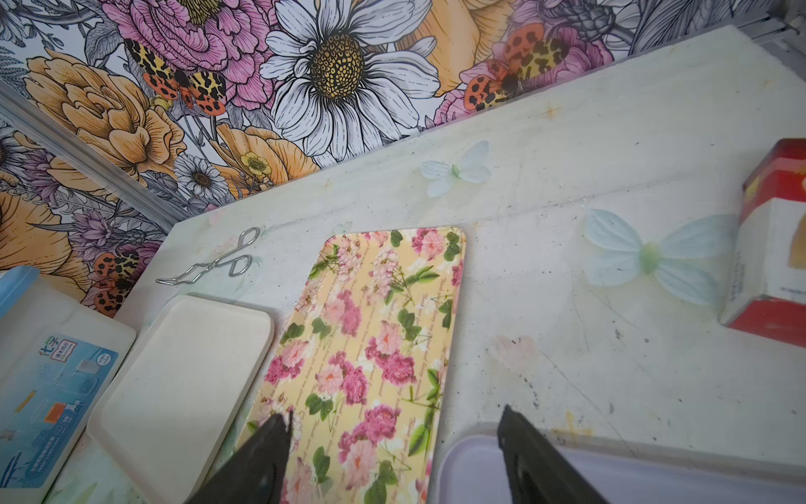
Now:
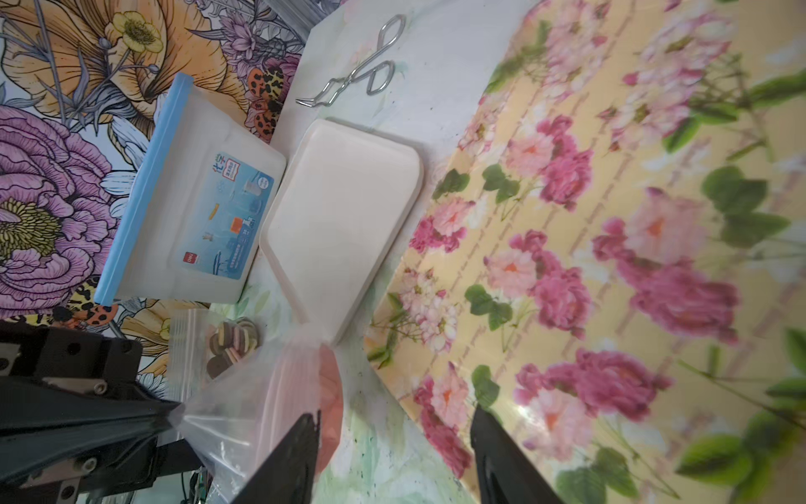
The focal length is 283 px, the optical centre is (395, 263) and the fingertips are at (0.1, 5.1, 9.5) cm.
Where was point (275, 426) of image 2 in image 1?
out of view
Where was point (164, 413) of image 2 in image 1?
out of view
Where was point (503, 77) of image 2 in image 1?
[317, 270]
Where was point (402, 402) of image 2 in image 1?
out of view
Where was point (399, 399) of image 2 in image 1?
out of view
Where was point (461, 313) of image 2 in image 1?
[304, 417]
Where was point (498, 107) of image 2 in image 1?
[317, 285]
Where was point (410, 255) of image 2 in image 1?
[265, 387]
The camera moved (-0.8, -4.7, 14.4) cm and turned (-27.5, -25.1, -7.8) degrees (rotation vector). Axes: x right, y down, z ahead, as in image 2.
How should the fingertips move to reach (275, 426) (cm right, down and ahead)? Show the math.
Match in image 1: out of view, so can't triangulate
Depth by eye: about 13.7 cm
Right of the camera: about -5.8 cm
Down from the camera: about 7.3 cm
From the fingertips = (right, down, depth) - fingertips = (-5.8, 7.3, 13.7) - (0.1, 5.1, 9.5) = (-5.9, 2.2, 4.2) cm
Between the fingers? no
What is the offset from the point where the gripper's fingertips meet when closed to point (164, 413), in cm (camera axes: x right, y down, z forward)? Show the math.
Match in image 1: out of view, so can't triangulate
Depth by eye: about 13.9 cm
Right of the camera: about -11.4 cm
Down from the camera: about 6.9 cm
From the fingertips = (right, down, depth) - fingertips = (-11.4, 6.9, 13.9) - (0.1, 5.1, 9.5) = (-11.5, 1.8, 4.4) cm
Between the fingers? no
